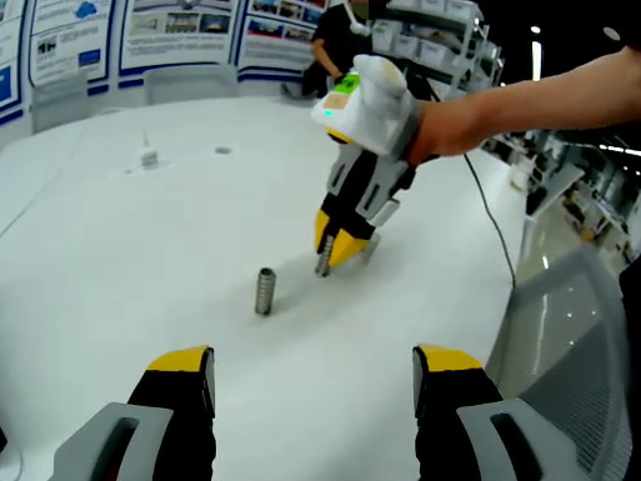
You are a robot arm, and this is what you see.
(1) Report the depth value at pixel (231, 444). Measure in inches.
Solution: 5.8 in
(2) which is deeper pixel (110, 196) or pixel (477, 161)
Solution: Pixel (477, 161)
(3) What's the depth of pixel (429, 301) in this frame? Measure in inches.
Solution: 12.3 in
(4) Depth reading at pixel (499, 269)? Measure in inches.
Solution: 15.8 in
